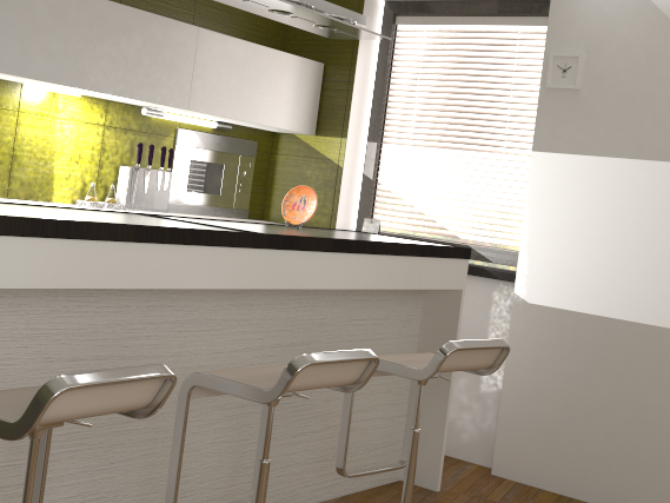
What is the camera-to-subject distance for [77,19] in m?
4.71

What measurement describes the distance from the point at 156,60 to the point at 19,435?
3.18 meters

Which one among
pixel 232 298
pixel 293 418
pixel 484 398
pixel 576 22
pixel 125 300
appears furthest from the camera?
pixel 484 398

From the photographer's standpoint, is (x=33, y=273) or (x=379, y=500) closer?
(x=33, y=273)

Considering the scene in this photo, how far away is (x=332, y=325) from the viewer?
4.40 metres

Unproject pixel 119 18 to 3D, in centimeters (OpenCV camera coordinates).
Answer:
(-101, -110, 490)

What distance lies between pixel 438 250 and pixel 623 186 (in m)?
1.02

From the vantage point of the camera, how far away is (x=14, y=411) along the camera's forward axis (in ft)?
7.68

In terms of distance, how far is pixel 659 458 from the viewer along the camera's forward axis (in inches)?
189

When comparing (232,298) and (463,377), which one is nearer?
(232,298)

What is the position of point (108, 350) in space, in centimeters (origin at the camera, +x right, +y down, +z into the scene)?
(-73, 32, 345)

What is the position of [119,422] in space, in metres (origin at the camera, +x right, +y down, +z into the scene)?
(-0.71, 0.56, 3.53)

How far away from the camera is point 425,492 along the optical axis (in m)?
4.84

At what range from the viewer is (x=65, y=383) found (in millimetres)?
2211

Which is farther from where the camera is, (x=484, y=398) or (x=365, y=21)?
(x=484, y=398)

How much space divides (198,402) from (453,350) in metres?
0.96

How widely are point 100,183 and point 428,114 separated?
188cm

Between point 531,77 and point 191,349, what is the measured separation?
8.95ft

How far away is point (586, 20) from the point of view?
5.07 m

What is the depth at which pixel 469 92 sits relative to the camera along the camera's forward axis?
5805 millimetres

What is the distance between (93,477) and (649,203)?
9.25ft

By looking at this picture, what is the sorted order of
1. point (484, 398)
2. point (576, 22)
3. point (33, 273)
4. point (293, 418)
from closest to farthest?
point (33, 273) < point (293, 418) < point (576, 22) < point (484, 398)

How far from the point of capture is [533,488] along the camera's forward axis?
515 cm
